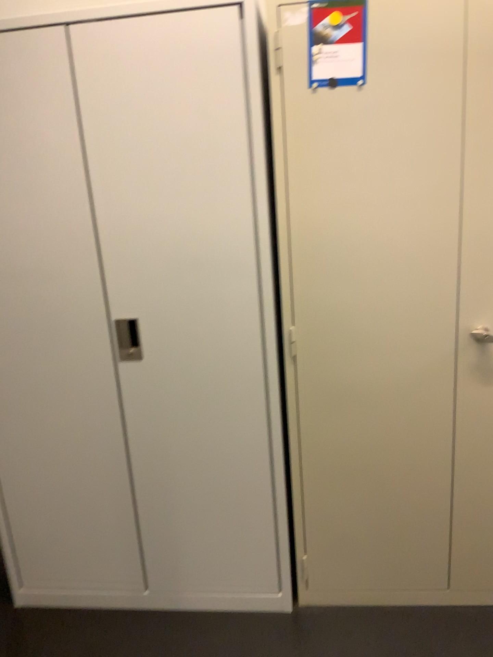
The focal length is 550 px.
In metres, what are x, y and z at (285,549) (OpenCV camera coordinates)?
(0.13, 0.76, 1.82)

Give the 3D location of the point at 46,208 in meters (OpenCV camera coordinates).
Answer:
(-0.58, -0.33, 1.59)

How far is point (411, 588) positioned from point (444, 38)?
167cm

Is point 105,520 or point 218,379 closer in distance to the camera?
point 218,379

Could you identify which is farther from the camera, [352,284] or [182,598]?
[182,598]

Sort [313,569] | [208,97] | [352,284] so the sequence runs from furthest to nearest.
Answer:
[313,569] > [352,284] > [208,97]

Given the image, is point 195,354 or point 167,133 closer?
point 167,133

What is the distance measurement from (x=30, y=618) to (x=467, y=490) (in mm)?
1531

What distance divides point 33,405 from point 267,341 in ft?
2.57

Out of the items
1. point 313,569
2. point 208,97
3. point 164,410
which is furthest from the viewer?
point 313,569

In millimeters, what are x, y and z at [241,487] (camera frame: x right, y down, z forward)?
(-13, 536, 1768)

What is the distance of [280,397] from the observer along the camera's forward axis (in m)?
1.76

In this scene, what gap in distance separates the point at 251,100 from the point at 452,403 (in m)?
1.05

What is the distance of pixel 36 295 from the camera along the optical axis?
1.67m

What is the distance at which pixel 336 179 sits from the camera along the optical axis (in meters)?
1.51

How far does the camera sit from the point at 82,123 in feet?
4.93

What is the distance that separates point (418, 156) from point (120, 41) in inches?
33.5

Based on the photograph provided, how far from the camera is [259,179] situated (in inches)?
59.6

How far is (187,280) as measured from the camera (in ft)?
5.22

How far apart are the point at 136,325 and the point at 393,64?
101 centimetres

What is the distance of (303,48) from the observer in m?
1.43

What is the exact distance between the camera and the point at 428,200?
4.95 ft

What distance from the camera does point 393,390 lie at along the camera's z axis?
1.66m
